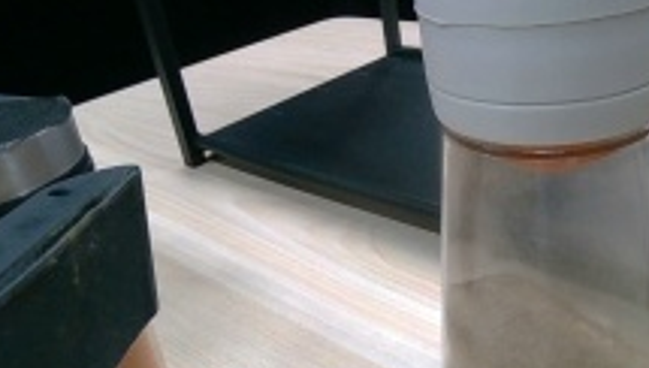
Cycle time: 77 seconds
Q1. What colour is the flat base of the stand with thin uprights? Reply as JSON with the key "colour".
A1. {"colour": "black"}

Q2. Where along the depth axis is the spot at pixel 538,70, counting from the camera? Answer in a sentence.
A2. It's 12.5 cm away.

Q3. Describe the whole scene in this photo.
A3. A pale wood-grain tabletop holds a dark stand or shelf with thin uprights and a flat base. On the right, close to the camera, is a clear container with a pale top, and dark gripper-like parts show at the lower left. The background behind the table is black.

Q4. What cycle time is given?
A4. 77 seconds

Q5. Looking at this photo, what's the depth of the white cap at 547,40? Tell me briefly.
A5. Looks like 12.2 cm.

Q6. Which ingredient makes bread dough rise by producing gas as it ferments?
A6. Yeast

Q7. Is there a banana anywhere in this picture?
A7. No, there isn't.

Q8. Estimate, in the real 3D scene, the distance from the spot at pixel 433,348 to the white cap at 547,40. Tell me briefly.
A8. Close to 13.4 cm.

